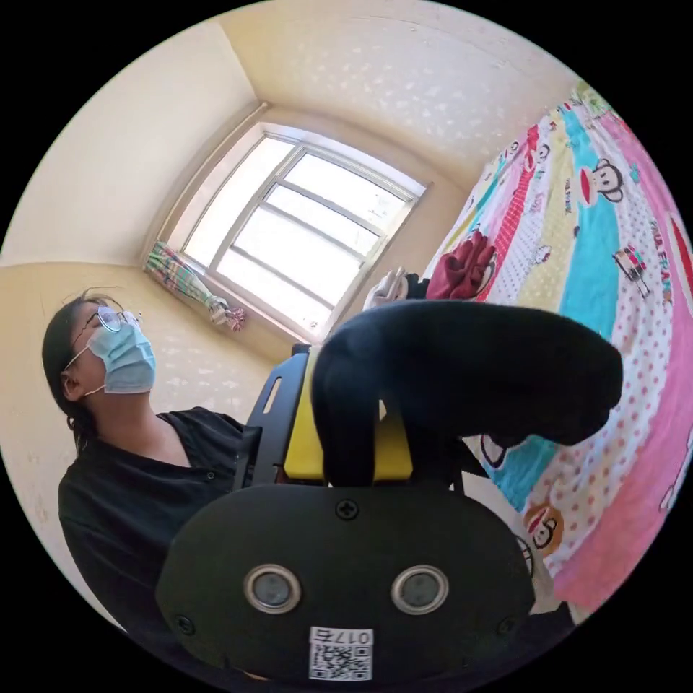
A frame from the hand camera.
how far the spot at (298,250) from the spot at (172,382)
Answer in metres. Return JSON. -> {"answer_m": 1.76}
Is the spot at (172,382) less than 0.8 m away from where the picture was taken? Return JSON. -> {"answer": false}
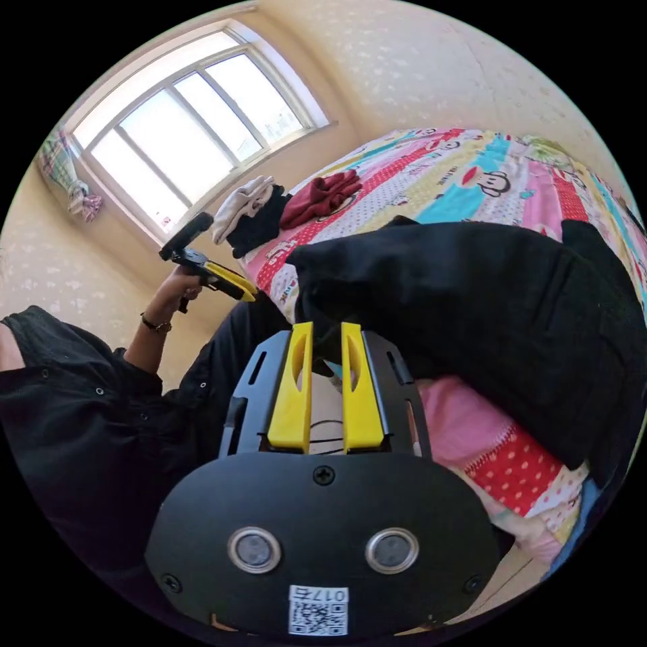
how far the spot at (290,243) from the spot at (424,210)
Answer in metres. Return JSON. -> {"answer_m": 0.47}
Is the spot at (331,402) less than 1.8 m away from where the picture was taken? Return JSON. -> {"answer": true}
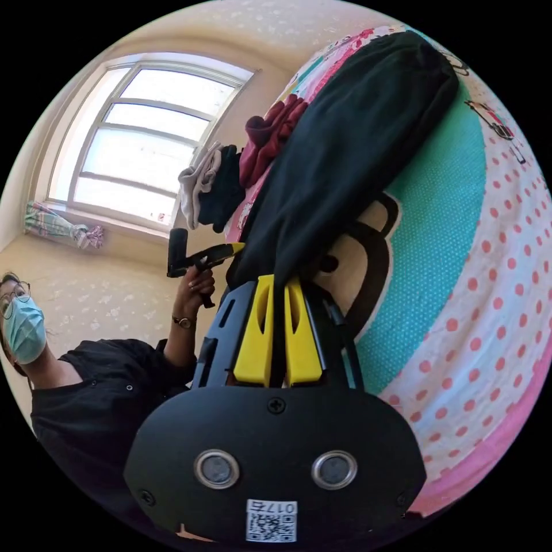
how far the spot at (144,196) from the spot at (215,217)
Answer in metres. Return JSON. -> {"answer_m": 1.48}
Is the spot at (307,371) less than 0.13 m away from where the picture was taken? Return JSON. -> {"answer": true}
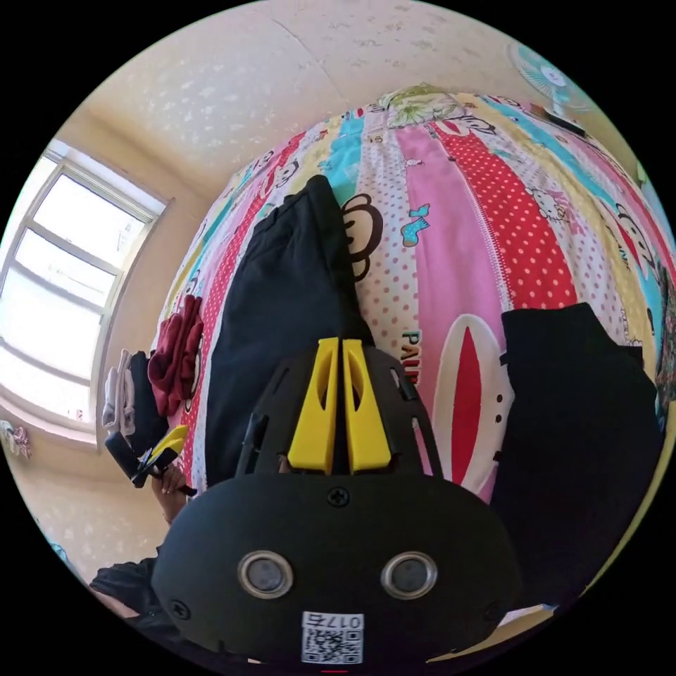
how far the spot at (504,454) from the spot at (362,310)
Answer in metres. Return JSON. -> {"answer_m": 0.29}
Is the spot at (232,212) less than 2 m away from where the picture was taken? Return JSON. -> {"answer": true}
